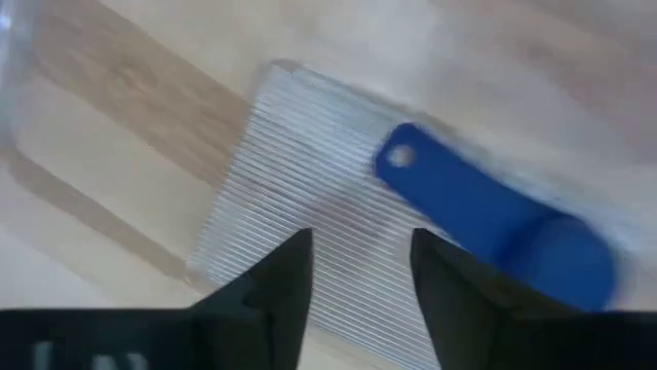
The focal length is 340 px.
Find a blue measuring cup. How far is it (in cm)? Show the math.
Pixel: (493, 221)
Opposite edges: (376, 151), (614, 288)
Apparent span = sqrt((614 - 376)**2 + (288 - 151)**2) = 275 px
Physical span ~ 12.6 cm
Depth = focal length * physical span / apparent span = 340 * 12.6 / 275 = 15.6 cm
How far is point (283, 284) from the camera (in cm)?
6.8
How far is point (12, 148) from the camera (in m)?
0.177
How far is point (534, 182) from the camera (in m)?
0.158
